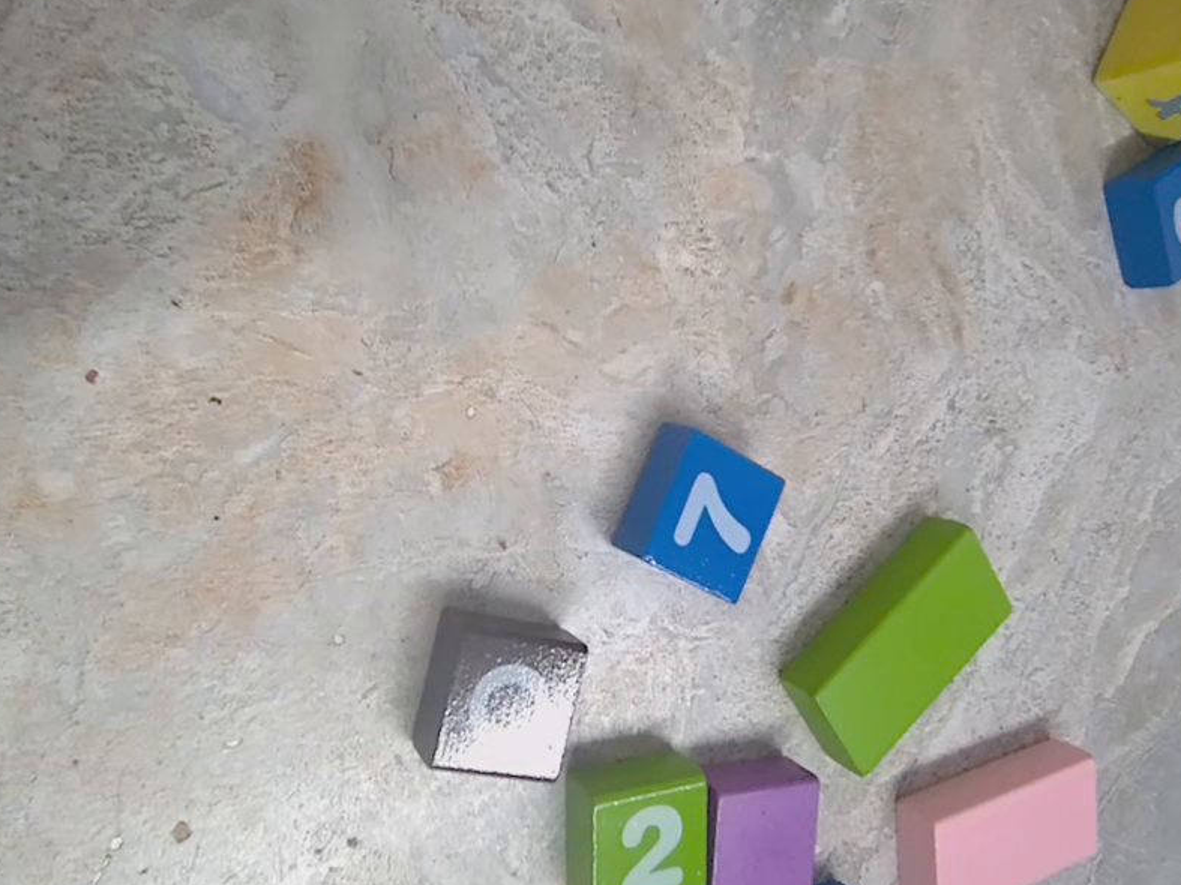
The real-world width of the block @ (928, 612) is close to 3.3 cm.
